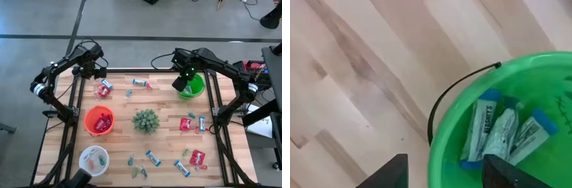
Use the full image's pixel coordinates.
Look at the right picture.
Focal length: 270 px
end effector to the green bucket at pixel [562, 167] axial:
0.149 metres.
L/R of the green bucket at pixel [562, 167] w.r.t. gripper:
Right.
